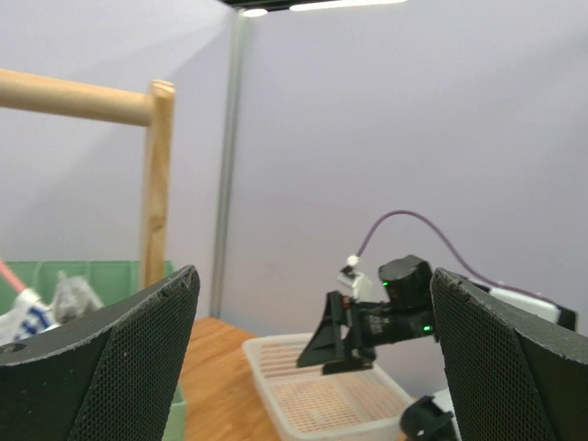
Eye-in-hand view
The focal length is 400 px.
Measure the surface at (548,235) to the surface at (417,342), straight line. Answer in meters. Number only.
0.390
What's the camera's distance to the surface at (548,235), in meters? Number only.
0.790
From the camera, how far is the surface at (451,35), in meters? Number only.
0.888
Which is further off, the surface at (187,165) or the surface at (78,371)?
surface at (187,165)
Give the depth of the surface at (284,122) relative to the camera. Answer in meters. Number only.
1.156
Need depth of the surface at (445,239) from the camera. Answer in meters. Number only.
0.897
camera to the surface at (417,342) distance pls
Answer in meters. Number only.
0.964
